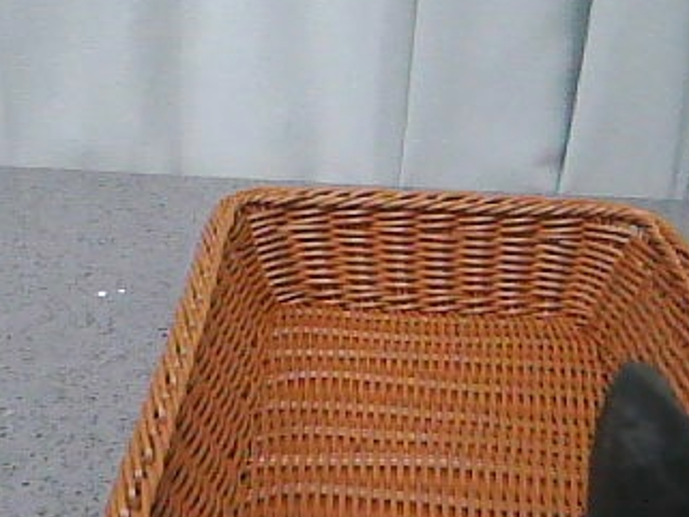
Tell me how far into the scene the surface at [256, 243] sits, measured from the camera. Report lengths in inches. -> 22.2 in
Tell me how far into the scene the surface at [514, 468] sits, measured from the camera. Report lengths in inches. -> 18.0 in
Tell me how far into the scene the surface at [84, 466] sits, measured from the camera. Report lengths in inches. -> 18.1 in
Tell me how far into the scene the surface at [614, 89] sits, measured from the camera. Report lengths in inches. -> 28.3 in
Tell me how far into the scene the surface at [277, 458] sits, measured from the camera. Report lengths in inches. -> 17.8 in
